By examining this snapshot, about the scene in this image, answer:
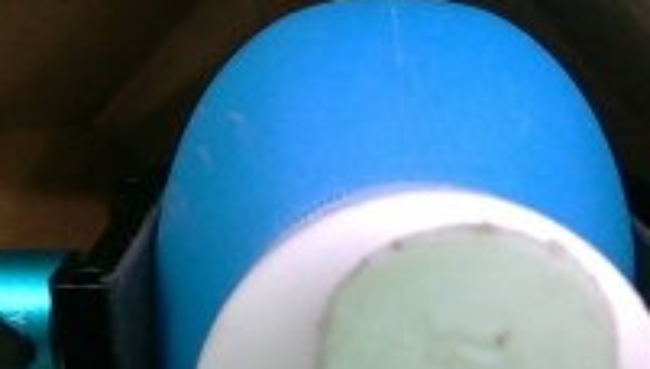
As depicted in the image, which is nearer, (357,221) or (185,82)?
(357,221)

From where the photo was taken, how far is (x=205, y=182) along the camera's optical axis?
85 millimetres

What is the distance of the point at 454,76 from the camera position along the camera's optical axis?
0.084 meters

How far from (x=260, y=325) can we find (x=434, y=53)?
0.140 ft

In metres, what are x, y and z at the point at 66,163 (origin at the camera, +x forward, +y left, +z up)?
(0.206, 0.076, 0.006)

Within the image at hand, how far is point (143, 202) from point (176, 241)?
0.050 ft

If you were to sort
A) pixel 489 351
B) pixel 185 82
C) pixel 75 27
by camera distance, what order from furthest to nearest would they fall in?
pixel 185 82, pixel 75 27, pixel 489 351

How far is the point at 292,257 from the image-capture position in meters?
0.060

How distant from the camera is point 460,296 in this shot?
0.188ft

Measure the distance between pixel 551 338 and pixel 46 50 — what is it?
0.148m

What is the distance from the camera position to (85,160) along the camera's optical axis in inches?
8.55

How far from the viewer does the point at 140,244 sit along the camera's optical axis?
0.088 m

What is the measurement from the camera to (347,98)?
8.1 cm

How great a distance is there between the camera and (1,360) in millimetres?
68

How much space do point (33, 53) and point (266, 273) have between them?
0.127 meters

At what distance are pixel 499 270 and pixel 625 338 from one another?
12 mm

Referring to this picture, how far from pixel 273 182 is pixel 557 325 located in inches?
1.34

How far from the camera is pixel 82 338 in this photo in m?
0.079

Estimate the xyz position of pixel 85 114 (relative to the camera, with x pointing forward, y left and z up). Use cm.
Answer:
(23.2, 8.0, 2.3)

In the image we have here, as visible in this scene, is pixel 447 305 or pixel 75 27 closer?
pixel 447 305

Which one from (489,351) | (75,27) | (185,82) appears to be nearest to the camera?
(489,351)

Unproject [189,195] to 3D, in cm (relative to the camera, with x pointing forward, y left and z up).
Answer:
(8.6, 1.7, -0.1)
